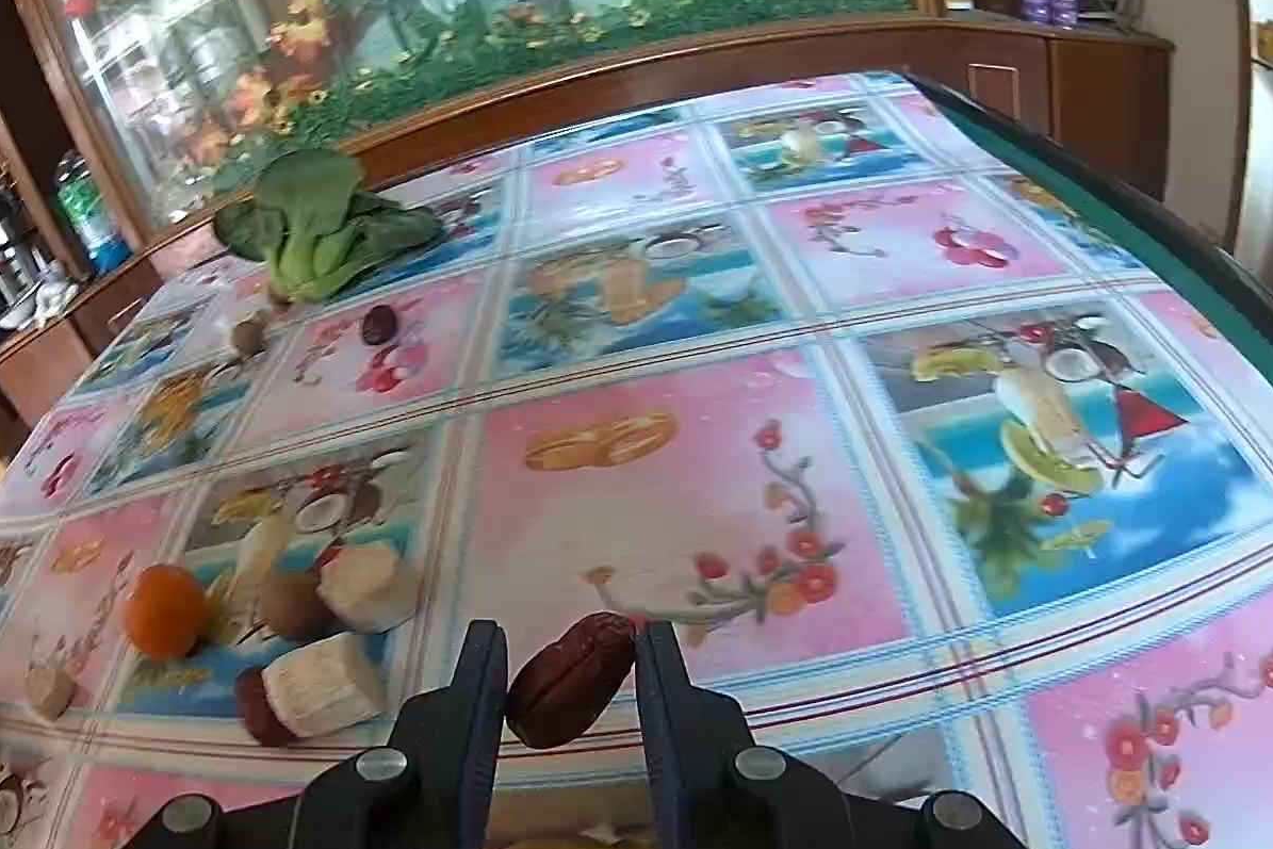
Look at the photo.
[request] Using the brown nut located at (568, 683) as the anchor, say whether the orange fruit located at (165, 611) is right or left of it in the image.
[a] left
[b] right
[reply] a
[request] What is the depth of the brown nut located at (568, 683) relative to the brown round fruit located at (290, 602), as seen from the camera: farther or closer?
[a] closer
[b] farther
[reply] a
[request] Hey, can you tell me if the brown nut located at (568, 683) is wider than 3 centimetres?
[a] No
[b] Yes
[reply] a
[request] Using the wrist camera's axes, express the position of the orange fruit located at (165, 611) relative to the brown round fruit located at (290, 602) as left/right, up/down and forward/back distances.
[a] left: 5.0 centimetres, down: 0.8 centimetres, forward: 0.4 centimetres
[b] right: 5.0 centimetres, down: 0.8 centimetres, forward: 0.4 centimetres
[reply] a
